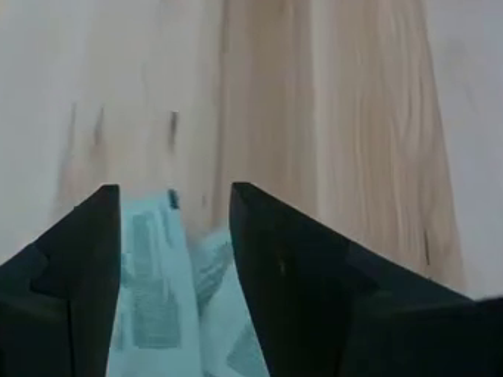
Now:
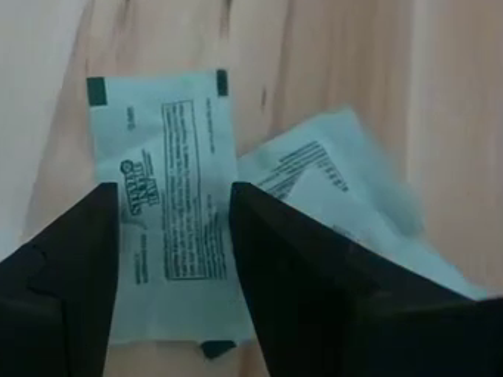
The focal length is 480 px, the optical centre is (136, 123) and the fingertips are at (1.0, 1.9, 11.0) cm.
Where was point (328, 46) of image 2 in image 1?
[251, 154]
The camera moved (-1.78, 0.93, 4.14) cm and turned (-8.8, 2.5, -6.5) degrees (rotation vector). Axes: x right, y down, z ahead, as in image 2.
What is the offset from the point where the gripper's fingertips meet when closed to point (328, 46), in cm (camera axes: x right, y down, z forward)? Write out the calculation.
Match in image 1: (251, 154)
Lens distortion: small
With the camera's turn undone = (251, 154) rotated by (8.8, -2.5, 6.5) degrees = (229, 92)
Parallax in x = 229 - 328 = -99 px
Pixels from centre = 229 - 136 = 93 px
Depth = (focal length * move right - pixels from centre * move ahead) / parallax = (480 * (-1.78) - 93 * 4.14) / (-99) = (-854.4 - 385.02) / (-99) = -1239.42 / (-99) = 12.5 cm
Right of the camera = (x - centre x) * depth / focal length = (328 - 136) * 12.5 / 480 = 5.0 cm
Down from the camera = (y - centre y) * depth / focal length = (46 - 123) * 12.5 / 480 = -2.0 cm
Offset = (right, down, depth) - fingertips = (5.0, -2.0, 12.5) - (1.0, 1.9, 11.0) = (4.0, -3.9, 1.5) cm
Between the fingers? no
